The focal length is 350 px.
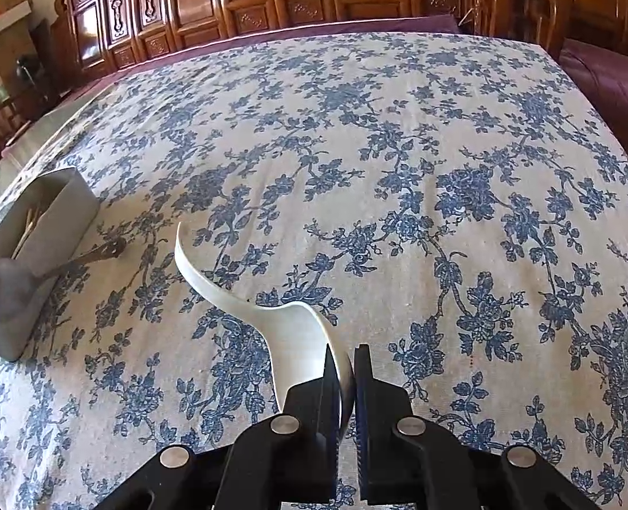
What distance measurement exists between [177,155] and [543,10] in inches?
32.07

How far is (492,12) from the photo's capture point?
523 millimetres

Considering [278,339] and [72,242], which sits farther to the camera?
[72,242]

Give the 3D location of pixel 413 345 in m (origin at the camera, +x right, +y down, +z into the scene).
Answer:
(0.055, 0.050, 0.184)

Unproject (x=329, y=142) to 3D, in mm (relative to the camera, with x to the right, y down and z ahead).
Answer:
(14, -107, 325)

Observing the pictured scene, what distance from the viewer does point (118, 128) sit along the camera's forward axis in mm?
491

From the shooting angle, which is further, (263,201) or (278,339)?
(263,201)

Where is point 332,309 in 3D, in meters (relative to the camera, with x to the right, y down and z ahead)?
(0.011, 0.033, 0.210)

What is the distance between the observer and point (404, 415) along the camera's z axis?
82 millimetres

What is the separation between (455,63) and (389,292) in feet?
1.299

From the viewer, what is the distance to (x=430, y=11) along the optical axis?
3.117ft

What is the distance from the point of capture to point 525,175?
0.254m

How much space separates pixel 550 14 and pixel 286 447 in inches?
32.44

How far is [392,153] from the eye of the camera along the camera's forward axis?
0.976 ft

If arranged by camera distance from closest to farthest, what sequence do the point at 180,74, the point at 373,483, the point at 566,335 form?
the point at 373,483 < the point at 566,335 < the point at 180,74

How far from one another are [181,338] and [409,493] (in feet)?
0.620

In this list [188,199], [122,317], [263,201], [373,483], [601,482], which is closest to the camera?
[373,483]

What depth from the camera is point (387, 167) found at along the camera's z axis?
0.940 ft

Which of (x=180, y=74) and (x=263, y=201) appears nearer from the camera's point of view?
(x=263, y=201)

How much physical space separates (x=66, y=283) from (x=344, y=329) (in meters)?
0.270

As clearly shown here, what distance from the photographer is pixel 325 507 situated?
5.44 inches

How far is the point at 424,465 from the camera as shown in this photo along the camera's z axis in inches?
2.42

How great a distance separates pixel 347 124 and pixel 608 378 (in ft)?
1.038
